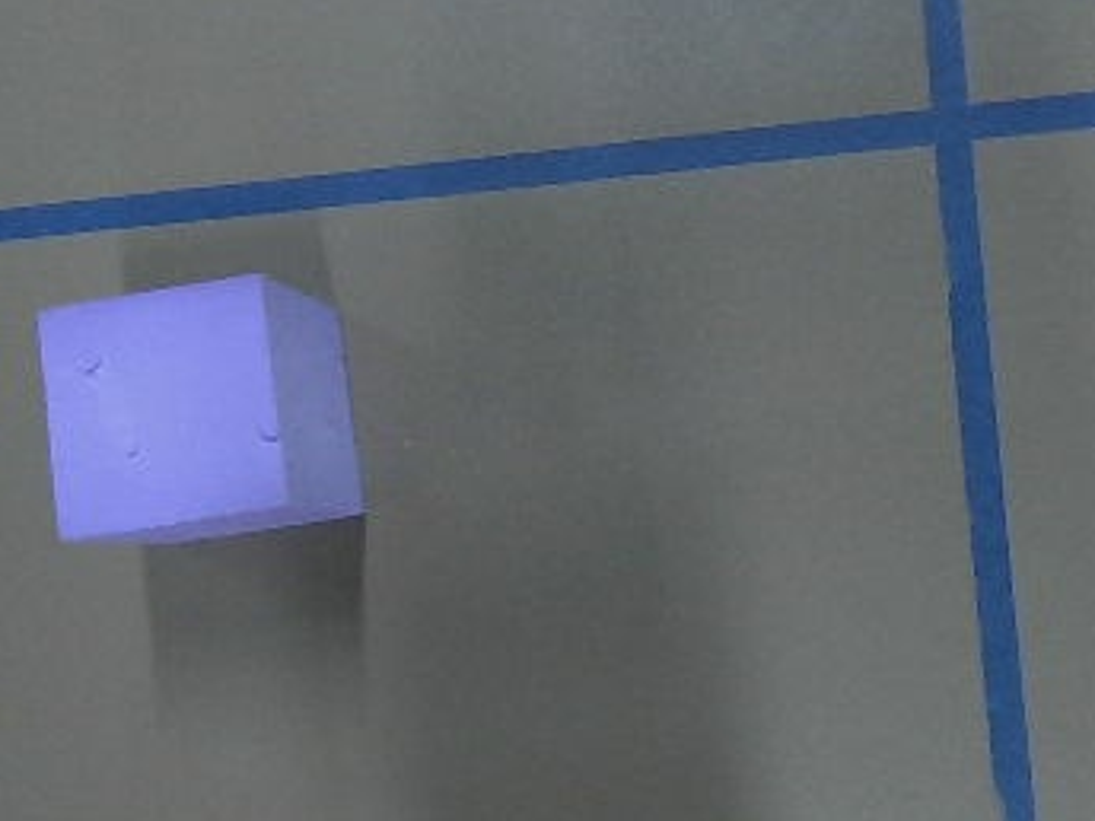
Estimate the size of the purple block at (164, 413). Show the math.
Real span ~ 7.9 cm
Edges: (49, 428), (346, 391)
Apparent span = sqrt((346 - 49)**2 + (428 - 391)**2) = 299 px
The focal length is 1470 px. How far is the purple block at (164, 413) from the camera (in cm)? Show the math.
Depth = focal length * real span / apparent span = 1470 * 7.9 / 299 = 38.8 cm
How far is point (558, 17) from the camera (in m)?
0.43
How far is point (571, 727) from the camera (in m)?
0.41
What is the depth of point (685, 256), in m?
0.42
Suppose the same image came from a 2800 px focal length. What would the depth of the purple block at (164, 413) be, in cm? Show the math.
Depth = focal length * real span / apparent span = 2800 * 7.9 / 299 = 74.0 cm
